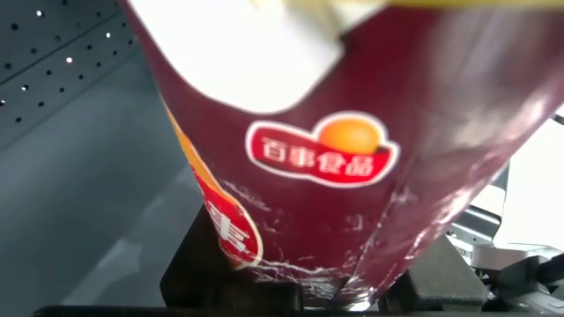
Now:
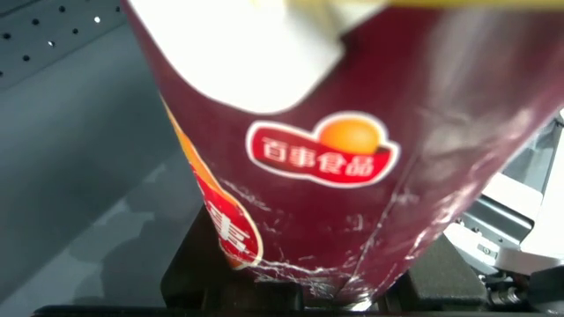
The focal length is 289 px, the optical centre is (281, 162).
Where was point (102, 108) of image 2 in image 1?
[75, 175]
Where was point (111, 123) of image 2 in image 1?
[84, 188]
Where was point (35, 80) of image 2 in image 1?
[6, 156]
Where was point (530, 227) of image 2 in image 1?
[499, 223]
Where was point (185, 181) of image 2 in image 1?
[161, 235]
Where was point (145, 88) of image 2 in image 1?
[115, 149]
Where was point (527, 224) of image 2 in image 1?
[495, 221]
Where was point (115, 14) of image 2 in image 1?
[79, 82]
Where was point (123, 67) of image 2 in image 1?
[92, 131]
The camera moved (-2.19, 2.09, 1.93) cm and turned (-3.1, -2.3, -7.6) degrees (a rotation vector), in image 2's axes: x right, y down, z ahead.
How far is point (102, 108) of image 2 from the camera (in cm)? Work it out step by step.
In image 1: (75, 175)
Lens distortion: small
Corrected for the turn = (75, 175) rotated by (3.1, 2.3, 7.6) degrees = (93, 133)
Parallax in y = 133 − 108 = 25 px
Pixels from centre = 133 − 162 = -29 px
Depth = (focal length × move down − pixels from centre × move ahead) ÷ parallax = (289 × 2.09 − (-29) × 1.93) ÷ 25 = (604.01 − (-55.97)) ÷ 25 = 659.98 ÷ 25 = 26.4 cm
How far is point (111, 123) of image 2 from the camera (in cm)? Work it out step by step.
In image 1: (84, 188)
Lens distortion: small
Corrected for the turn = (84, 188) rotated by (3.1, 2.3, 7.6) degrees = (100, 147)
Parallax in y = 147 − 123 = 24 px
Pixels from centre = 147 − 162 = -15 px
Depth = (focal length × move down − pixels from centre × move ahead) ÷ parallax = (289 × 2.09 − (-15) × 1.93) ÷ 24 = (604.01 − (-28.95)) ÷ 24 = 632.96 ÷ 24 = 26.4 cm
